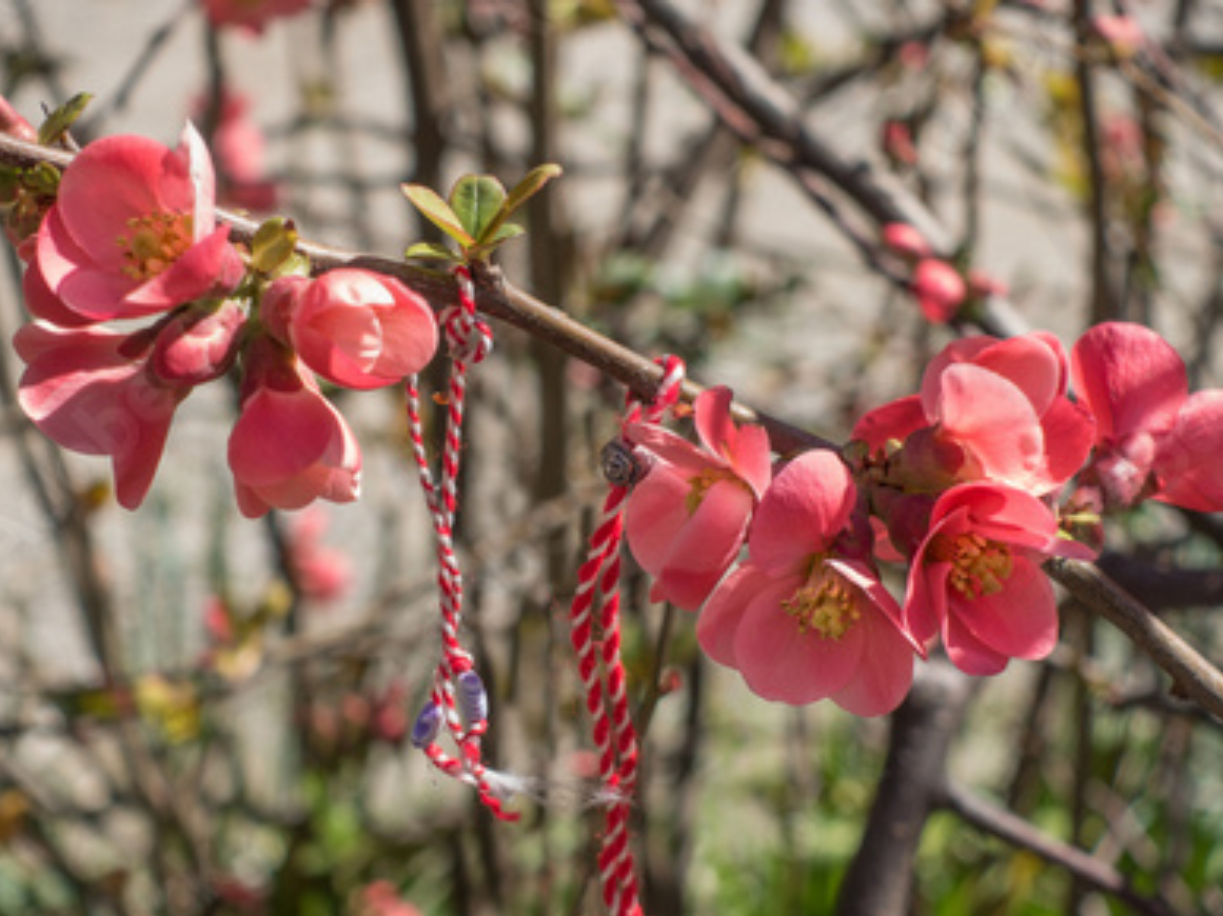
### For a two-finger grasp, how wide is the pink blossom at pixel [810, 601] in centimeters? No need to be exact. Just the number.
4

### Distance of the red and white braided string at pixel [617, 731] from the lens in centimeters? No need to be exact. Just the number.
35

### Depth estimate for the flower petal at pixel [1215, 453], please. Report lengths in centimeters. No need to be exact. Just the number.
35

